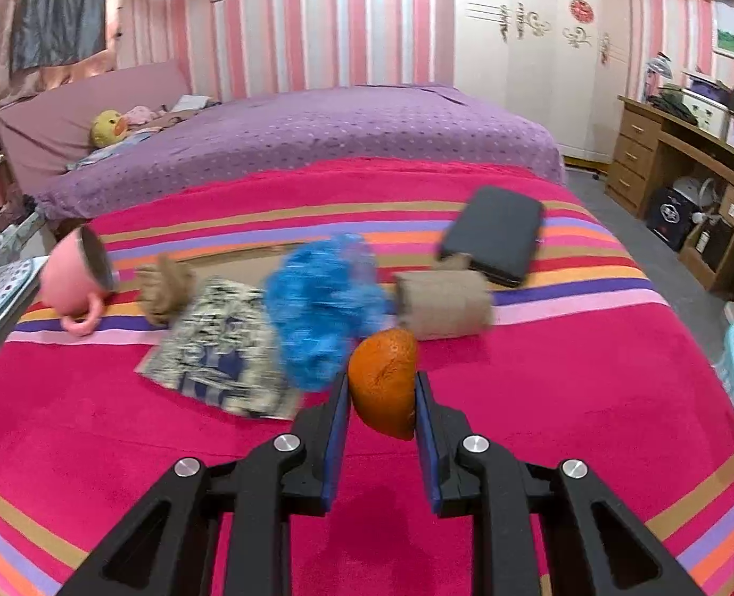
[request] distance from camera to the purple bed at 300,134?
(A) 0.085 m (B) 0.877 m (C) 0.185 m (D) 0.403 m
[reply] B
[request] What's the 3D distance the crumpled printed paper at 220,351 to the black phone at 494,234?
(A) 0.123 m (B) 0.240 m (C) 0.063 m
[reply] B
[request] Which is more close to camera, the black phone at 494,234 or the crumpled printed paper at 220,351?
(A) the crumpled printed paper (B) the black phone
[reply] A
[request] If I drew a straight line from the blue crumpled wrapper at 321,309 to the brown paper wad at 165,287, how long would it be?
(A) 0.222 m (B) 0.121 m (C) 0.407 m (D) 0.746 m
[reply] B
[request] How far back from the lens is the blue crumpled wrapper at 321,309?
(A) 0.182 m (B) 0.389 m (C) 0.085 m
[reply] A
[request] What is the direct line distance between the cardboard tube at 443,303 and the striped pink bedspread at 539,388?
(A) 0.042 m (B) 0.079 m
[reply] B
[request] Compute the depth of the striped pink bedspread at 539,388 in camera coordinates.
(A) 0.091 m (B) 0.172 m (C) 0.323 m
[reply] B
